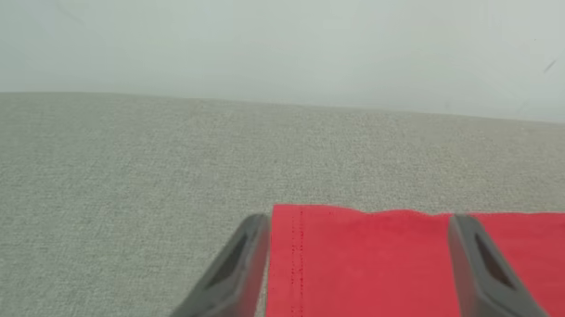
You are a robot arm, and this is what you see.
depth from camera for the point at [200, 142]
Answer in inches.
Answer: It's roughly 13.0 inches from the lens.
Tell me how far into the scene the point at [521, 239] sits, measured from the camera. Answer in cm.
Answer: The camera is 24.8 centimetres from the point at [521, 239].
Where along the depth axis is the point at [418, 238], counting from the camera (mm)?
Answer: Roughly 246 millimetres.
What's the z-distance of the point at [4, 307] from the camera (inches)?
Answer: 8.8 inches or so.
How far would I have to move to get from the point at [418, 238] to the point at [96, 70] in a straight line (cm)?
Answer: Estimated: 44.3 centimetres.
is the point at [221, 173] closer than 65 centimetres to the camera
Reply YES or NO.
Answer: YES.
